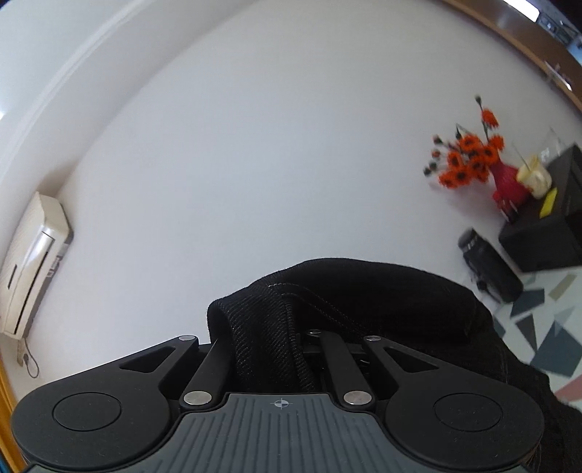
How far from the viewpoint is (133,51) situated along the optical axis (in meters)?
0.839

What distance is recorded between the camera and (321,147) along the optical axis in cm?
69.5

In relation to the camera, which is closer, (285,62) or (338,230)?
(338,230)

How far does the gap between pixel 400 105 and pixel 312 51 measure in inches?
14.78

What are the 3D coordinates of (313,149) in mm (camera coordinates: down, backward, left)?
(-283, -699, -96)

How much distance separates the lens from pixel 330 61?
72.7cm

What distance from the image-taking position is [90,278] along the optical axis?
2.794 feet

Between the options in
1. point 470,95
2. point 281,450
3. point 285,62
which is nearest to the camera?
point 281,450

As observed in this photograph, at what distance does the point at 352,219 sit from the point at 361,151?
0.193 meters

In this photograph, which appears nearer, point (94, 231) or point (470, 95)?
point (470, 95)

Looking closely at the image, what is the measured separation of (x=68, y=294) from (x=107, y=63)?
1.032m

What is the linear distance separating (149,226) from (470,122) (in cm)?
105.5

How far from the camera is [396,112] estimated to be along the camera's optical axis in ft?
2.144

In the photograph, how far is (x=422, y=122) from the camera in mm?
630

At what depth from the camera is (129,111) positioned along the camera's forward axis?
3.067 feet

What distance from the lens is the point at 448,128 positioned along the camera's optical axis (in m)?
0.607

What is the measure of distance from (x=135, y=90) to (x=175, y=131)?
18.16 inches

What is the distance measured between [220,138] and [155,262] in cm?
43.2

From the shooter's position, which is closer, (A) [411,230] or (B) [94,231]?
(A) [411,230]

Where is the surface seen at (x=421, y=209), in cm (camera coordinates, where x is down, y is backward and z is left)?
(-11.2, -61.0, -36.0)

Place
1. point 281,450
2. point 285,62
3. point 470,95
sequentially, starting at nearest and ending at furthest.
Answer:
point 281,450, point 470,95, point 285,62

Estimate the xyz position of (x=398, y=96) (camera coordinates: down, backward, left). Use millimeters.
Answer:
(-470, -657, -362)

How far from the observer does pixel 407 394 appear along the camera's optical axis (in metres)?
0.058
